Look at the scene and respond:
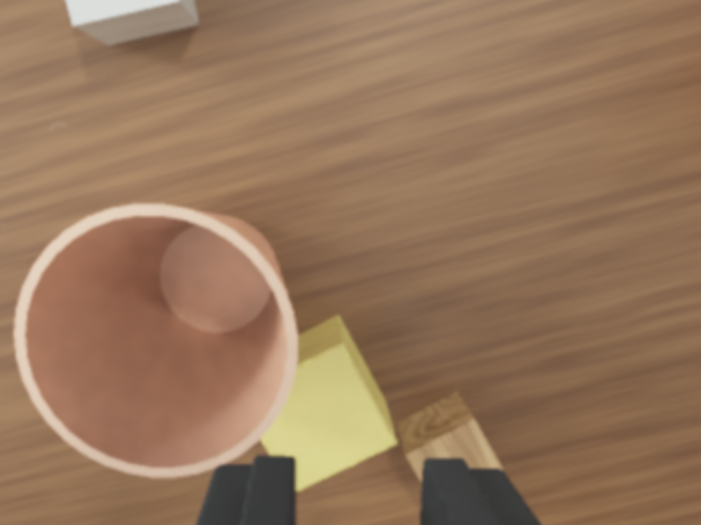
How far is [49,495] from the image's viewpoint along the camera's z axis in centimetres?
30.3

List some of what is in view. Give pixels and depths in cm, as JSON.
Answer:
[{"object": "cube", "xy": [331, 407], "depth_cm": 25.2}, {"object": "cup", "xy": [157, 338], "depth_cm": 25.9}]

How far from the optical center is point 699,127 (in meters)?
0.291

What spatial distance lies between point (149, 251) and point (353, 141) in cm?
10.1

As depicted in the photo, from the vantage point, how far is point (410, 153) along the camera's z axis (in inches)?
11.26

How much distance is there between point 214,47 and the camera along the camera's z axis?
27.5cm

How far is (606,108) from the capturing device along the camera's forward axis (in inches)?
11.33

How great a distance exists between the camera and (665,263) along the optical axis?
11.81 inches

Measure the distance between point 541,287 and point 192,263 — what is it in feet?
0.527

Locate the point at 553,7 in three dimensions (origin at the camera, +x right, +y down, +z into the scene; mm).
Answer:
(84, -107, 280)

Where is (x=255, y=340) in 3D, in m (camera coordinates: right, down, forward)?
(-0.040, 0.033, 0.259)

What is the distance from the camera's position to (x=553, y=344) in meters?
0.303

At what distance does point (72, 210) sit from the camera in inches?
11.09
